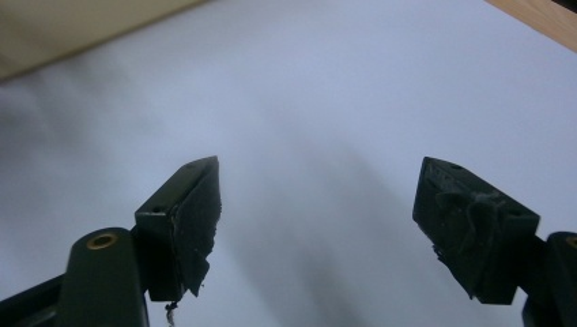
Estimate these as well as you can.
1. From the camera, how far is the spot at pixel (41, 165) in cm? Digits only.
20.3
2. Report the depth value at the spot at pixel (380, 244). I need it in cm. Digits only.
18.8
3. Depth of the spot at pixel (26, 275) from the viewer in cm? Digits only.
17.1
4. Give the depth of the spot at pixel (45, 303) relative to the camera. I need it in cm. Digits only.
5.9
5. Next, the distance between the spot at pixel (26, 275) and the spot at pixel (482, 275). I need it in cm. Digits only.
22.5
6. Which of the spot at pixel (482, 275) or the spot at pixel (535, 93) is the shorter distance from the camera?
spot at pixel (482, 275)
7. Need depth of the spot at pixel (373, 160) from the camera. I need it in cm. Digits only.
21.7
